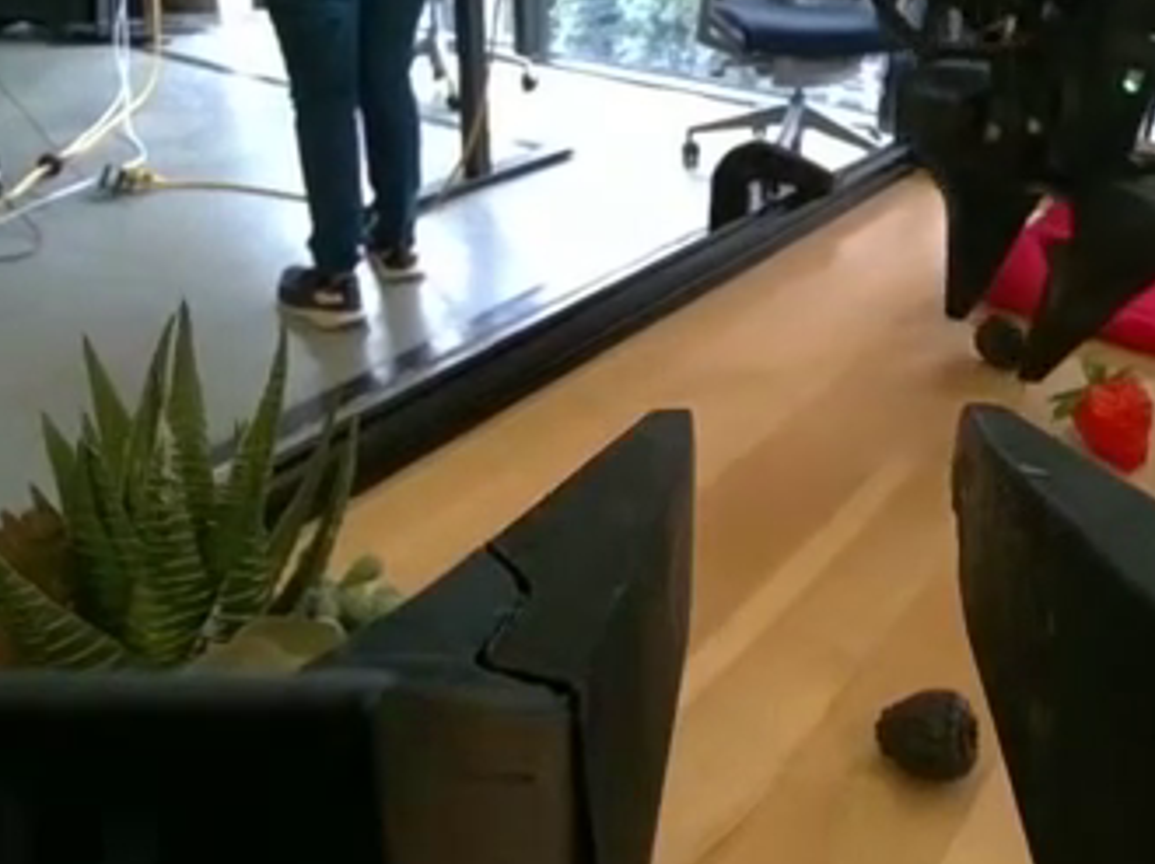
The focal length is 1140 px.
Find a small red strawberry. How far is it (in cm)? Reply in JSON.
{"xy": [1111, 404], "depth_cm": 46.7}
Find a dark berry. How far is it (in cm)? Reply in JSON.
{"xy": [922, 732], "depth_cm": 31.6}
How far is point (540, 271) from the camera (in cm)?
266.7
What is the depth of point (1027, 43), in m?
0.46
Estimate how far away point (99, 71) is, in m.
4.06
